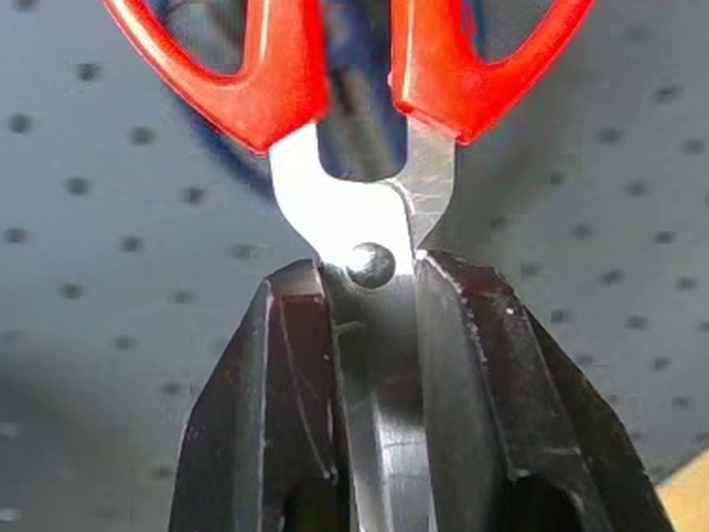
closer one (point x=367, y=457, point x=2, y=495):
point x=367, y=457
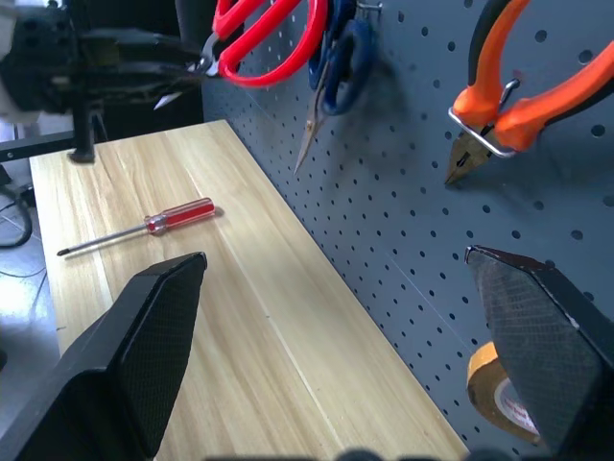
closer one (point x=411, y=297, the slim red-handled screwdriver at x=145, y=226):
point x=411, y=297
